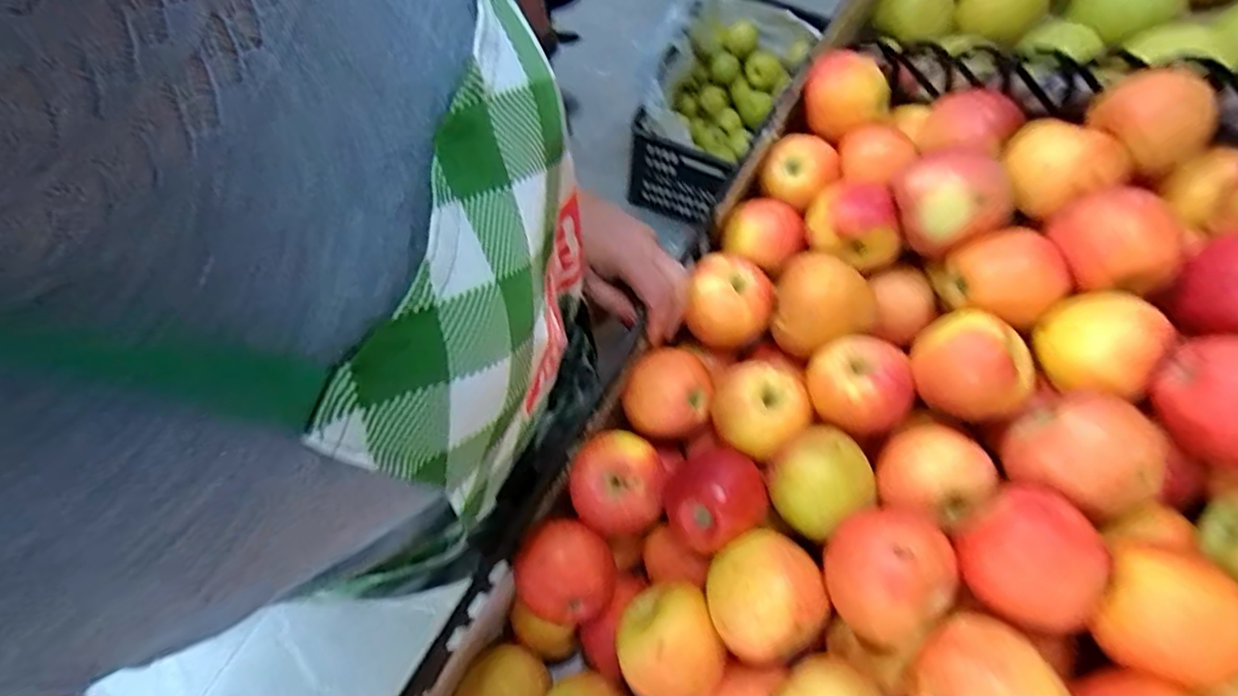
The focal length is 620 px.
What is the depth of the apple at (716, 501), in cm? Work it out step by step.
Opposite edges: (670, 525), (759, 468)
Real size ≈ 7.2 cm
Size in the image = √((759 - 670)² + (525 - 468)²) = 106 px
Distance from the camera = focal length × real size / size in the image = 620 × 7.2 / 106 = 42.1 cm
